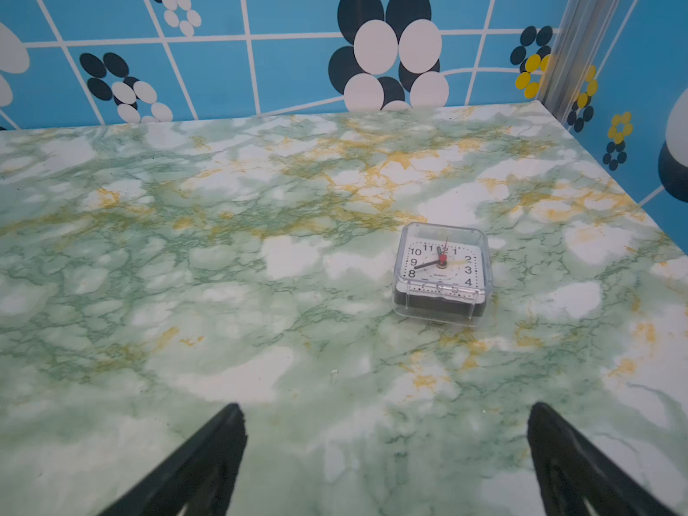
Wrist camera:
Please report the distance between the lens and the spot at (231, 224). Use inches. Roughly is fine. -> approx. 10 inches
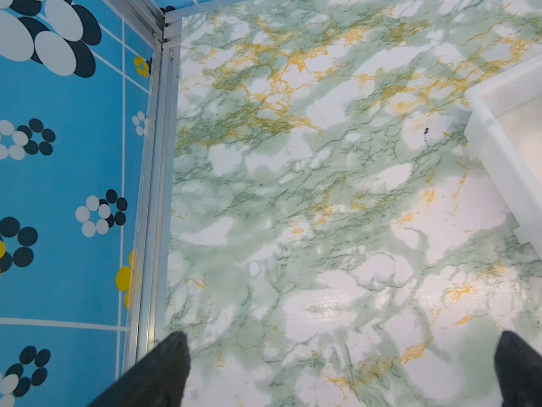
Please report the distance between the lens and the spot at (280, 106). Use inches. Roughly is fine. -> approx. 16 inches
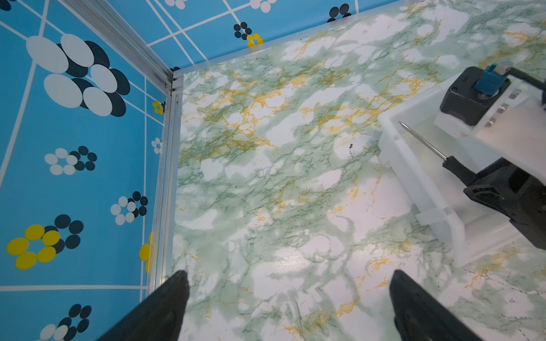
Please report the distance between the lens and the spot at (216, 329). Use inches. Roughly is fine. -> approx. 12 inches
